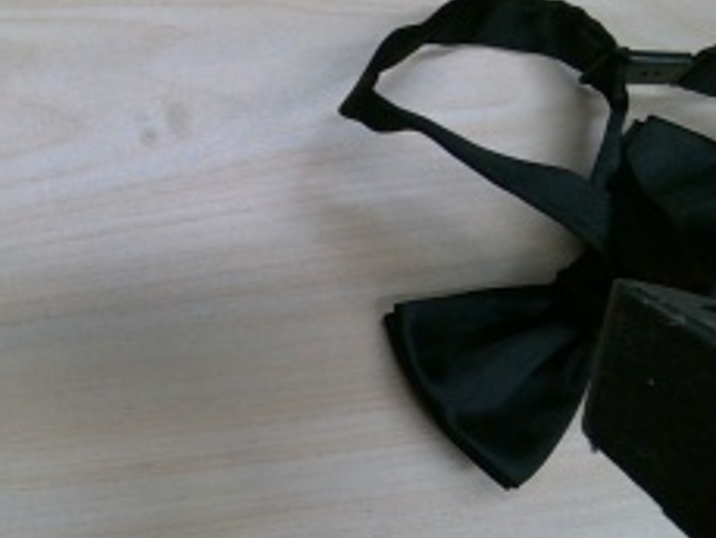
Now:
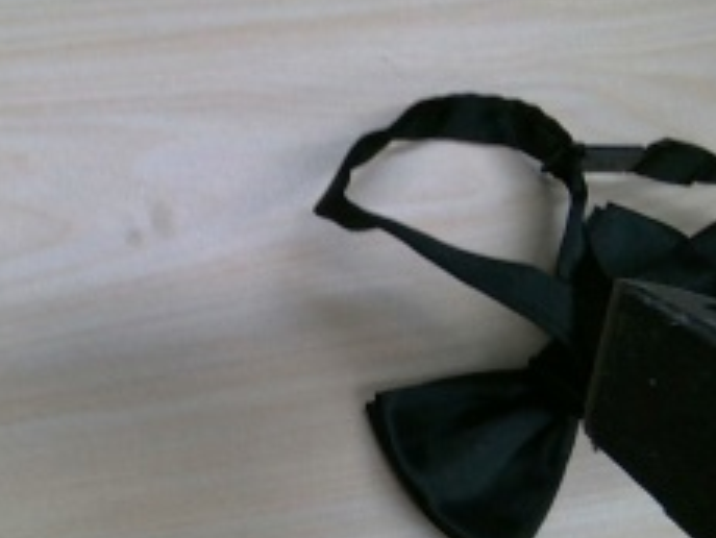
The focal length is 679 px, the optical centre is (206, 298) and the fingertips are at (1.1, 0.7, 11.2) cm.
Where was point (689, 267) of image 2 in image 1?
out of view
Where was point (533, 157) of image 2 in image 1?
[571, 67]
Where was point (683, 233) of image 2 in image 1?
out of view
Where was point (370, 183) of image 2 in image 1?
[399, 87]
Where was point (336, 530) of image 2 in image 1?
[347, 441]
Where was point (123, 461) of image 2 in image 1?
[132, 366]
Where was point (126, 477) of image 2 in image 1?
[135, 381]
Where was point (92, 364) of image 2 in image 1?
[102, 267]
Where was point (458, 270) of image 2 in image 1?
[492, 174]
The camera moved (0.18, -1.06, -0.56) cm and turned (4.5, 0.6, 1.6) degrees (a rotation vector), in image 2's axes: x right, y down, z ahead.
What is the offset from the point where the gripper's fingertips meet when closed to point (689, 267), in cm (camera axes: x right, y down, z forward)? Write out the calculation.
In image 1: out of view, so can't triangulate
Estimated depth ≈ 17.0 cm
Right of the camera = (x - centre x) · depth / focal length = (689 - 206) · 17.0 / 679 = 12.1 cm
Down from the camera = (y - centre y) · depth / focal length = (267 - 298) · 17.0 / 679 = -0.8 cm
From the fingertips = (right, down, depth) - fingertips = (12.1, -0.8, 17.0) - (1.1, 0.7, 11.2) = (11.0, -1.5, 5.8) cm
If I closed now, would that point be between the fingertips? no
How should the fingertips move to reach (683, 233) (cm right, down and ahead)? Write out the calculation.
In image 1: out of view, so can't triangulate
Estimated depth ≈ 17.6 cm
Right of the camera = (x - centre x) · depth / focal length = (683 - 206) · 17.6 / 679 = 12.4 cm
Down from the camera = (y - centre y) · depth / focal length = (233 - 298) · 17.6 / 679 = -1.7 cm
From the fingertips = (right, down, depth) - fingertips = (12.4, -1.7, 17.6) - (1.1, 0.7, 11.2) = (11.3, -2.4, 6.4) cm
If I closed now, would that point be between the fingertips? no
